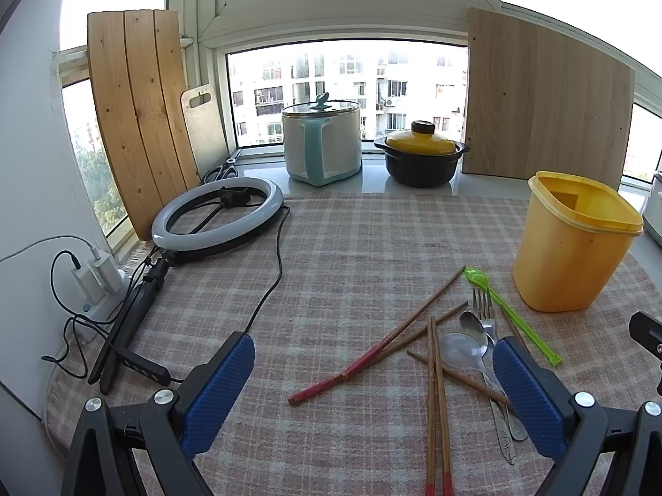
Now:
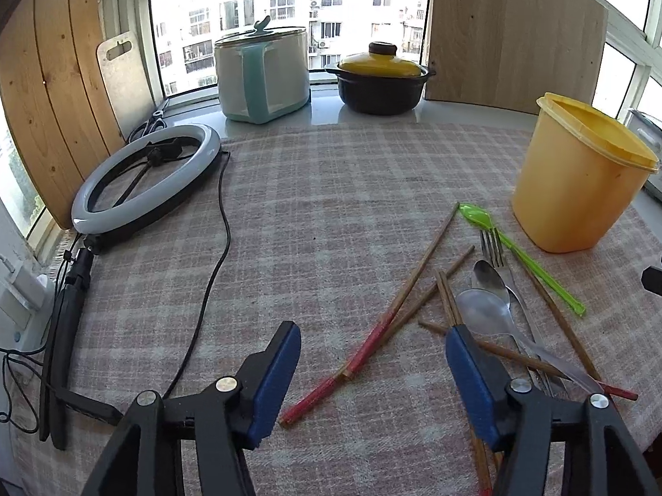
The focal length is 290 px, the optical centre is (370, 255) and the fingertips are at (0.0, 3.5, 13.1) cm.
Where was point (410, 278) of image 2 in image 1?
[406, 319]
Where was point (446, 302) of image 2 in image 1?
[430, 340]
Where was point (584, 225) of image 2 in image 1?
[565, 288]
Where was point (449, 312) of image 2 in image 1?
[431, 348]
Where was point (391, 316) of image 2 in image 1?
[384, 344]
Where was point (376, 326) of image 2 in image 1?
[372, 348]
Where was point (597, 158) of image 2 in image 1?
[568, 227]
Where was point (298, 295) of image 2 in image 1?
[324, 320]
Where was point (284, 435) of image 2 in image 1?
[290, 410]
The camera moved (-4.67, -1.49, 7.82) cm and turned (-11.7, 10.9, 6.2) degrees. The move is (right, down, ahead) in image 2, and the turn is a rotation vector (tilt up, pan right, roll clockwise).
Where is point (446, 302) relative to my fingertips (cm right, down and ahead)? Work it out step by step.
In image 1: (430, 340)
Lens distortion: small
Corrected for the turn = (430, 340) rotated by (11.7, -10.9, -6.2) degrees = (378, 274)
Disparity in x = 378 − 446 = -68 px
Pixels from centre = 378 − 370 = 8 px
Depth = (focal length × move right − pixels from centre × move ahead) / disparity = (290 × (-4.67) − 8 × 7.82) / (-68) = (-1354.3 − 62.56) / (-68) = -1416.86 / (-68) = 20.8 cm
Right of the camera ≈ 5.6 cm
Down from the camera ≈ 3.5 cm
From the fingertips = (right, down, depth) − fingertips = (5.6, 3.5, 20.8) − (0.0, 3.5, 13.1) = (5.6, 0.0, 7.7) cm
Would closing now pinch that exact spot? no
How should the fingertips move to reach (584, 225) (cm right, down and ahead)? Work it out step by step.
In image 1: (565, 288)
Lens distortion: too large to triangulate
Estimated depth ≈ 23.1 cm
Right of the camera ≈ 21.5 cm
Down from the camera ≈ -3.0 cm
From the fingertips = (right, down, depth) − fingertips = (21.5, -3.0, 23.1) − (0.0, 3.5, 13.1) = (21.5, -6.5, 10.0) cm
Would closing now pinch that exact spot? no
